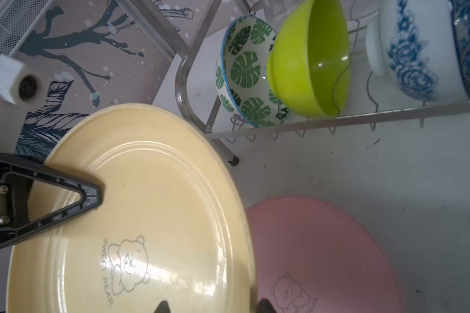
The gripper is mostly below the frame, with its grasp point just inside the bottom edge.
Checking alignment with the pale yellow plate located at <162, 244>: does the arm go left or right? Answer: left
Please find the distance between the pink plate located at <328, 283> and the gripper's fingertips. Measure in m. Answer: 0.179 m
In which lateral direction, left or right, does the lime green bowl located at <307, 62> sit relative to the gripper? Answer: right
In the left-right direction, how far is the blue-patterned bowl located at <467, 19> from the fingers (m)? Answer: right by 0.142 m
